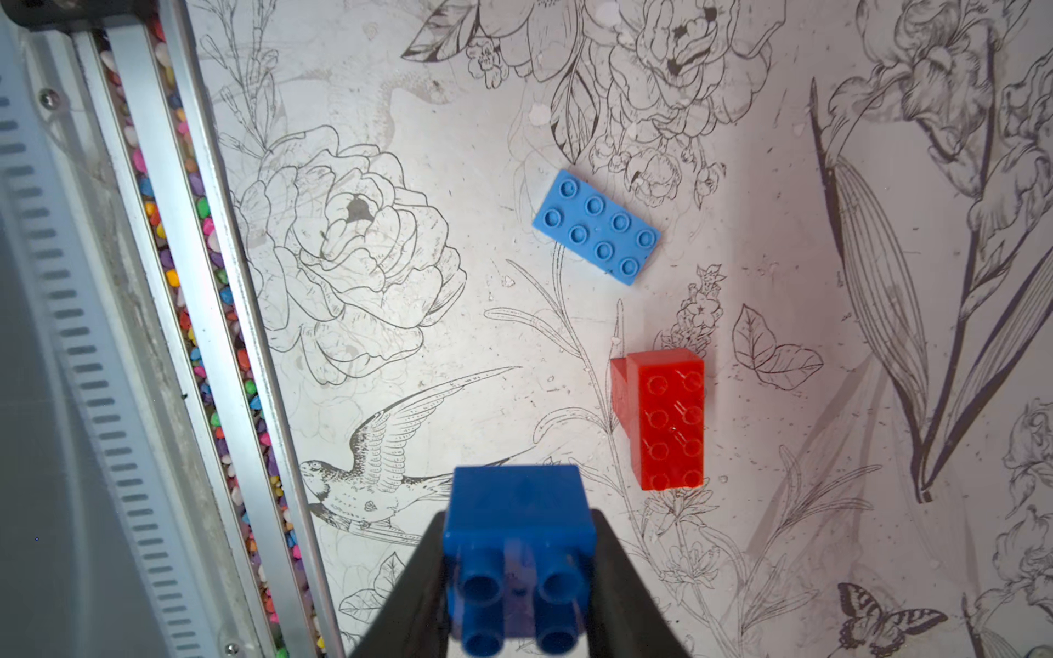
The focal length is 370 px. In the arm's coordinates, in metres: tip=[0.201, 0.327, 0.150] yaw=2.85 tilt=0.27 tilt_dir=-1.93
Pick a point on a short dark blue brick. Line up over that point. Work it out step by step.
Short dark blue brick: pixel (515, 514)
Spot straight below the gripper: (519, 533)
Error right in the image ≈ -0.001 m
Error up in the image ≈ 0.014 m
Image right, in the arm's axes = (cos(yaw), sin(yaw)) = (cos(2.85), sin(2.85)) = (-0.958, 0.287)
Image up, in the arm's axes = (-sin(yaw), cos(yaw)) = (-0.287, -0.958)
Move = error right × image right + error up × image up = -0.001 × (-0.958, 0.287) + 0.014 × (-0.287, -0.958) = (-0.003, -0.014) m
New position = tip + move = (0.201, 0.327) + (-0.003, -0.014) = (0.198, 0.313) m
Distance to move = √((-0.003)² + (-0.014)²) = 0.014 m
Lined up already (within 0.02 m)? 0.014 < 0.02, so yes
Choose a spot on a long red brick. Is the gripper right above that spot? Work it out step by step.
Long red brick: pixel (669, 421)
Spot straight below the gripper: (519, 533)
Error right in the image ≈ 0.073 m
Error up in the image ≈ -0.010 m (as if seen from straight overhead; perspective puts the point's pixel above the landing spot)
Image right, in the arm's axes = (cos(yaw), sin(yaw)) = (cos(2.85), sin(2.85)) = (-0.958, 0.287)
Image up, in the arm's axes = (-sin(yaw), cos(yaw)) = (-0.287, -0.958)
Move = error right × image right + error up × image up = 0.073 × (-0.958, 0.287) + (-0.010) × (-0.287, -0.958) = (-0.067, 0.031) m
New position = tip + move = (0.201, 0.327) + (-0.067, 0.031) = (0.134, 0.358) m
Distance to move = √((-0.067)² + 0.031²) = 0.074 m
Lined up (within 0.02 m)? 0.074 ≥ 0.02, so no
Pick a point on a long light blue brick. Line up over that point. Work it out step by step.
Long light blue brick: pixel (596, 227)
Spot straight below the gripper: (519, 533)
Error right in the image ≈ 0.043 m
Error up in the image ≈ 0.077 m
Image right, in the arm's axes = (cos(yaw), sin(yaw)) = (cos(2.85), sin(2.85)) = (-0.958, 0.287)
Image up, in the arm's axes = (-sin(yaw), cos(yaw)) = (-0.287, -0.958)
Move = error right × image right + error up × image up = 0.043 × (-0.958, 0.287) + 0.077 × (-0.287, -0.958) = (-0.063, -0.061) m
New position = tip + move = (0.201, 0.327) + (-0.063, -0.061) = (0.138, 0.266) m
Distance to move = √((-0.063)² + (-0.061)²) = 0.088 m
Lined up already (within 0.02 m)? 0.088 ≥ 0.02, so no
